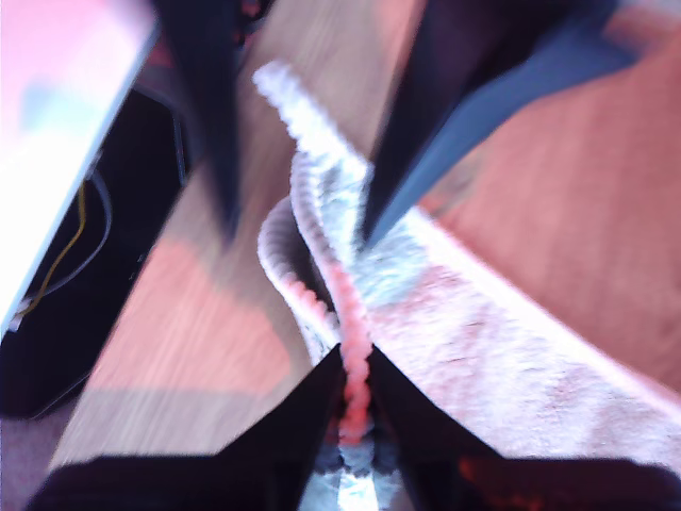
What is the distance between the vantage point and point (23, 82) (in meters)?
0.166

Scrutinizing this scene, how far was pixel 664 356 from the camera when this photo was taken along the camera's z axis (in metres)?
0.280

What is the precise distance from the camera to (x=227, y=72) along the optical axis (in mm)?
97

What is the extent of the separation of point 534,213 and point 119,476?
234mm

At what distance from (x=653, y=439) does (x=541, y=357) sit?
3.64 inches

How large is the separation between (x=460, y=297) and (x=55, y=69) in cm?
18.2

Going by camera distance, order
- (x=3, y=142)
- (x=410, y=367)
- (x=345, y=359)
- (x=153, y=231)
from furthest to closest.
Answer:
1. (x=153, y=231)
2. (x=410, y=367)
3. (x=3, y=142)
4. (x=345, y=359)

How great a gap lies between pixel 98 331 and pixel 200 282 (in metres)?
0.605

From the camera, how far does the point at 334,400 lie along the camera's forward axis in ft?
0.325

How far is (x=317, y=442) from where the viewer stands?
8.2cm

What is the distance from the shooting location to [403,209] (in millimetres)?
137

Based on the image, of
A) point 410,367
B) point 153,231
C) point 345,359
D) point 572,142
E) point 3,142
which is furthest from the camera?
point 153,231

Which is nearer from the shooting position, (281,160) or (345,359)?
(345,359)

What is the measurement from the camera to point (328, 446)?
9.4 cm

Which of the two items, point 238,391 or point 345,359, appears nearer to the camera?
point 345,359

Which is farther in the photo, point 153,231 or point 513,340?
point 153,231

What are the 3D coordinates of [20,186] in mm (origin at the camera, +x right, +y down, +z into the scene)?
(-112, -24, 166)

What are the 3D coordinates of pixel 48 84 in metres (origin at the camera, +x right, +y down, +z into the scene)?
(-0.105, -0.061, 0.170)

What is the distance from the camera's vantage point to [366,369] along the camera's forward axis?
0.113m

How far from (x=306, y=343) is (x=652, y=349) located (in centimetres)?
20.8

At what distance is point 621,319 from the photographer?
0.880 feet

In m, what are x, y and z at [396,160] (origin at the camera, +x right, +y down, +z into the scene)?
(0.013, -0.027, 0.133)

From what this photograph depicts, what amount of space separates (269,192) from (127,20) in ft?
0.266
